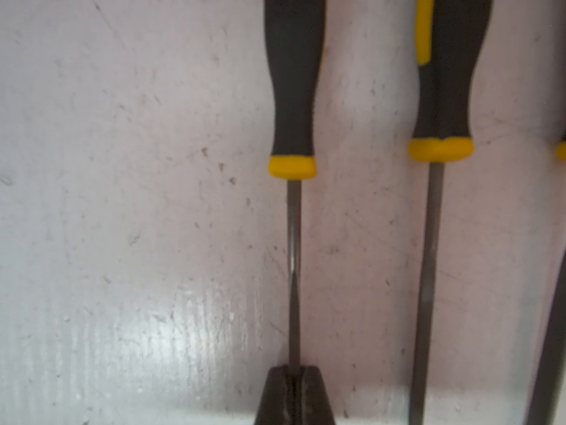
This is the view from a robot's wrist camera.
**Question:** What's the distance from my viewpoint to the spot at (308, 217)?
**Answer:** 9.1 cm.

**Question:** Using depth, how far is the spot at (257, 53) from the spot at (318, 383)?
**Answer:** 8.9 cm.

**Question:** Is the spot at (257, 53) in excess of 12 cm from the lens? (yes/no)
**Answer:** No.

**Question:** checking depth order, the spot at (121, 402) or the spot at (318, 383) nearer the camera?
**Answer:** The spot at (318, 383).

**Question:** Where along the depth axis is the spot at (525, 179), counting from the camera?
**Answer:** 8.5 cm.

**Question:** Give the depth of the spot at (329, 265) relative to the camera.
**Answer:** 9.3 cm.

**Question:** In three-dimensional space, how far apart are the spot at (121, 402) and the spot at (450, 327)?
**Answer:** 11.5 cm.

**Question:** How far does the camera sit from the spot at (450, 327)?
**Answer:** 9.3 cm.

